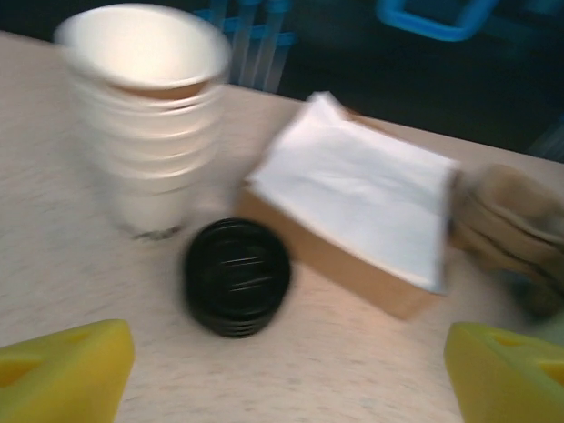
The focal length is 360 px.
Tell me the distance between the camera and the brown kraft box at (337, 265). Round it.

13 in

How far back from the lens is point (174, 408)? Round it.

10 in

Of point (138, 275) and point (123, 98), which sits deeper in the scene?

Point (138, 275)

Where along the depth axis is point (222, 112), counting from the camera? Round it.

19 in

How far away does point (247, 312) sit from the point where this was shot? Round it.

10 in

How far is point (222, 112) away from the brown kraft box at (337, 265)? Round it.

11 in

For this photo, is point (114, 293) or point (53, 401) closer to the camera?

Point (53, 401)

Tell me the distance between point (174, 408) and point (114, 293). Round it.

4 in

